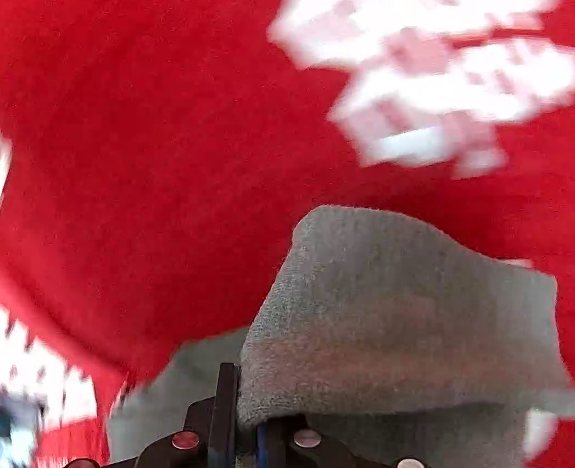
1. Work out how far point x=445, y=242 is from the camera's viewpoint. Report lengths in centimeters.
approximately 13.2 centimeters
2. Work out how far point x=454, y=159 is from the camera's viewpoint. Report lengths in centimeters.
approximately 21.9 centimeters
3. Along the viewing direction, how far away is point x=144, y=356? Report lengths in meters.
approximately 0.391 meters
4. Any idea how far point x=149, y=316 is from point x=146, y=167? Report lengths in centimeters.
approximately 17.7 centimeters
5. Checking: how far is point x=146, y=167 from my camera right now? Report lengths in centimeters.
approximately 22.8 centimeters
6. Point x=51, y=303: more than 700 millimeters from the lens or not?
nope
